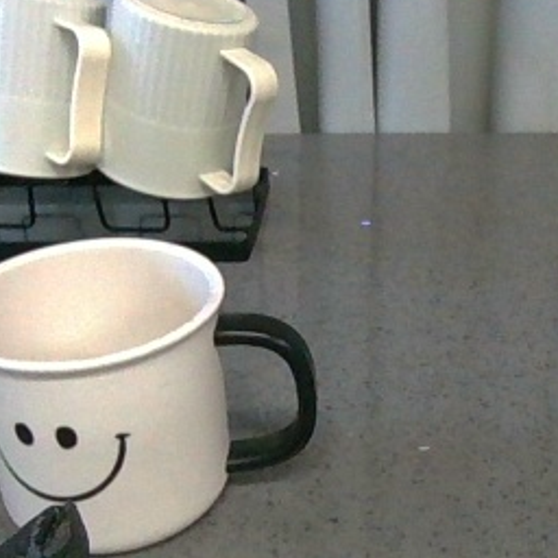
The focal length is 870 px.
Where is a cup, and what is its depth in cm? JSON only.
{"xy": [86, 338], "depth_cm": 34.8}
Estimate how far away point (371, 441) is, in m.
0.37
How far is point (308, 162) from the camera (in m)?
0.67
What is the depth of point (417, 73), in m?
0.72
